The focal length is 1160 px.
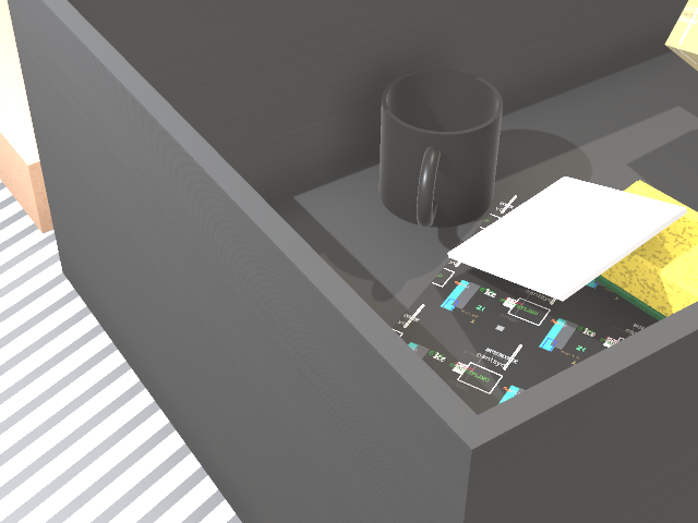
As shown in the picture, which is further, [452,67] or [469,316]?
[452,67]

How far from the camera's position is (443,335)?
0.673 m

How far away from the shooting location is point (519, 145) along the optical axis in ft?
2.802

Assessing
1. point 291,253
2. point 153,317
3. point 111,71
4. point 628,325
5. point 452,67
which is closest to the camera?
point 291,253

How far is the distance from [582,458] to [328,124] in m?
0.437

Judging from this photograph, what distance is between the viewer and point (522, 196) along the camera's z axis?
807 millimetres

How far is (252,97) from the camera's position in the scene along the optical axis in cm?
74.2

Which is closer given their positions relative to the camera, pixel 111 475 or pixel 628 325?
pixel 111 475

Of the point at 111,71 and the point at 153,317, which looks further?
the point at 153,317

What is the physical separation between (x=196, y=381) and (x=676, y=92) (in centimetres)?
51.0

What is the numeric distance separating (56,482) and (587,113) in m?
0.489

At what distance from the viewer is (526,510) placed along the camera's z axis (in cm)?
39.5

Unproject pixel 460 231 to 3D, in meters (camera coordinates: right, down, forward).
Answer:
(0.075, -0.020, 0.777)

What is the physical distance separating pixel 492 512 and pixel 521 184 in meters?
0.462

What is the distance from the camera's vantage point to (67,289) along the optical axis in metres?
0.735

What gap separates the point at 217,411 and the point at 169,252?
0.084 m

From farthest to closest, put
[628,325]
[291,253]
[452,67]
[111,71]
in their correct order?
1. [452,67]
2. [628,325]
3. [111,71]
4. [291,253]

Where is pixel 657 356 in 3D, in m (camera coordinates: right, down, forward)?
(0.103, 0.032, 0.386)

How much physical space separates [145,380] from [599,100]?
1.430 ft

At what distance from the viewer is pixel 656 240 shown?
0.675 metres

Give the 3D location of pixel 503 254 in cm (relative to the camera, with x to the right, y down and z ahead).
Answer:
(9.1, -0.4, 68.1)

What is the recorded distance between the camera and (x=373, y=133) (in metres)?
0.823

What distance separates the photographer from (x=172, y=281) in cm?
55.0
